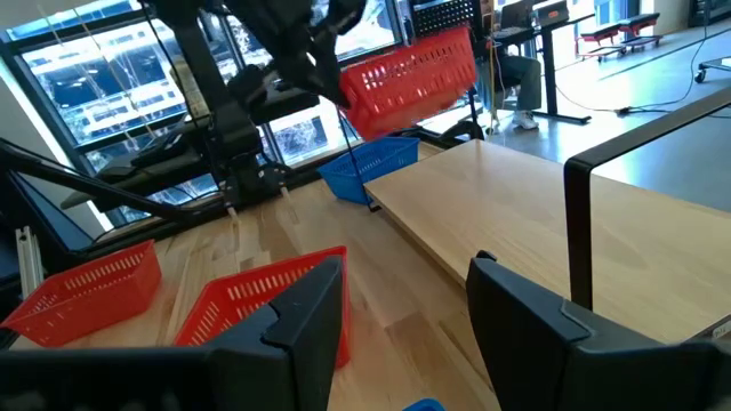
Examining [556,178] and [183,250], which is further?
[183,250]

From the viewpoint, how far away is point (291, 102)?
110.6 cm

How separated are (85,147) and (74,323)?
3.158 m

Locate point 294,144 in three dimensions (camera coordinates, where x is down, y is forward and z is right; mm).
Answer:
(-556, 3306, -690)

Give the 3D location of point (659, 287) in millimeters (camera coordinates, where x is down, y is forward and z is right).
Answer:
(53, 243, 190)

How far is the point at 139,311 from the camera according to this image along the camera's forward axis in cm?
48.3

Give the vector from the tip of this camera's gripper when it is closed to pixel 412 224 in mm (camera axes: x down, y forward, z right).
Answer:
(0, 292, 34)

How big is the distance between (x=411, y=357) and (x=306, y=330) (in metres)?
0.261

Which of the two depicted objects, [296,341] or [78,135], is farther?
[78,135]

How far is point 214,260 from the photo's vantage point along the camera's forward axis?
0.560 m

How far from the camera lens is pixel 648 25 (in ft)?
12.838

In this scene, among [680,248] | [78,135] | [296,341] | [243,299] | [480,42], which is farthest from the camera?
[78,135]

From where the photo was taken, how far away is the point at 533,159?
0.466m

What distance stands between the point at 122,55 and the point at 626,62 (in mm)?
4710

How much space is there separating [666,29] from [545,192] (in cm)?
502.7

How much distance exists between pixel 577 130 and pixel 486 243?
3.147 meters

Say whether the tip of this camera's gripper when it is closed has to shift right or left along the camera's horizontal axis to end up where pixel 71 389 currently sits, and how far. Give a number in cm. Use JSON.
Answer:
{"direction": "left", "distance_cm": 3.9}

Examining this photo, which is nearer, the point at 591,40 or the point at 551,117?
the point at 551,117

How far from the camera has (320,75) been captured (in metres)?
0.423

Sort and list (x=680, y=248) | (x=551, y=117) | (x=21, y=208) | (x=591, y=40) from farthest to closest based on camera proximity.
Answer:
1. (x=591, y=40)
2. (x=551, y=117)
3. (x=21, y=208)
4. (x=680, y=248)

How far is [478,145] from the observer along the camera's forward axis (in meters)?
0.556

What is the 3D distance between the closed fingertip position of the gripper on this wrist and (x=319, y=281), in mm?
33

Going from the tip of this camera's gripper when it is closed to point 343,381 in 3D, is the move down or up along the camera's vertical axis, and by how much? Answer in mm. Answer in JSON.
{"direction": "down", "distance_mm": 123}

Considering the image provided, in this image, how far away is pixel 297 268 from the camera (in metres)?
0.374

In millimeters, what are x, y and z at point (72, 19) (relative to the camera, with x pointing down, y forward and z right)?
(-1332, 2617, -2133)

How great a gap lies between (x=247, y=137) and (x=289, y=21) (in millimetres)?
317

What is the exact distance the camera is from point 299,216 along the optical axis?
2.034 ft
